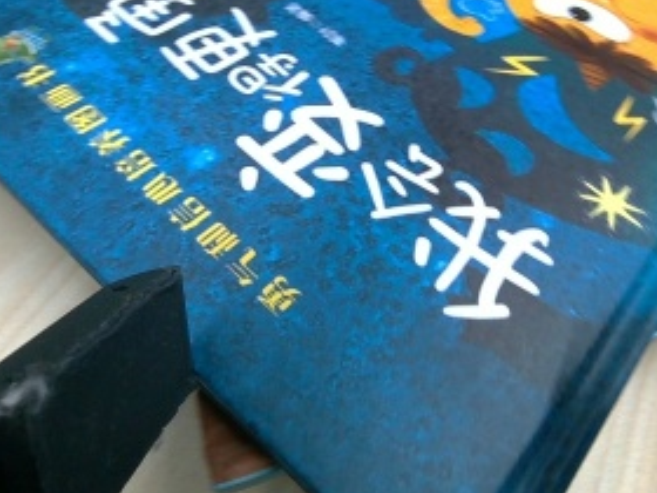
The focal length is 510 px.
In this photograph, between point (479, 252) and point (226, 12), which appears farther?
point (226, 12)

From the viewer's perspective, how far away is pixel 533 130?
0.427 feet

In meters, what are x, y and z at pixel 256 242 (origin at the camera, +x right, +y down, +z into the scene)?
(-0.014, -0.001, 0.103)

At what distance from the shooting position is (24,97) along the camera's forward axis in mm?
123

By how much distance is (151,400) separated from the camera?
0.244 ft

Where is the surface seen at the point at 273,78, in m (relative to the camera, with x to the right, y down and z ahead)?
(-0.014, -0.043, 0.134)

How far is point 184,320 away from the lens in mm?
81

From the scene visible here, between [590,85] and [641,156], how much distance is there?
32mm

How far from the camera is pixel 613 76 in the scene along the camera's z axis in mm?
151

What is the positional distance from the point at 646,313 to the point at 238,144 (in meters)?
0.095

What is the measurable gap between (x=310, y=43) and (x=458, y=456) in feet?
0.379

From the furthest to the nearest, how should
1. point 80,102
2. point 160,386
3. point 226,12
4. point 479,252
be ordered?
point 226,12 → point 80,102 → point 479,252 → point 160,386

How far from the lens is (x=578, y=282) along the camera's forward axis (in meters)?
0.099

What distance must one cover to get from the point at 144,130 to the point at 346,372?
71mm

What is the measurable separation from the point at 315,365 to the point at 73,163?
6.6 centimetres

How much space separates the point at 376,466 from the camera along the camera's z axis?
8.2 cm

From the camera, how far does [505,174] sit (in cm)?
11.8

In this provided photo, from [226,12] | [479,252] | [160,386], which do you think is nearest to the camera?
[160,386]

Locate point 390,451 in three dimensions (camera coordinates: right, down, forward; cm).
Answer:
(1.0, 3.4, 8.3)

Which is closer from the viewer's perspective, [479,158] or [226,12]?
[479,158]

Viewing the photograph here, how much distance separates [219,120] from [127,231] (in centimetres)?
3.5

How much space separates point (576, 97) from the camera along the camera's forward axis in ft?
0.466

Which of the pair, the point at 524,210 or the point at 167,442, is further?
the point at 167,442
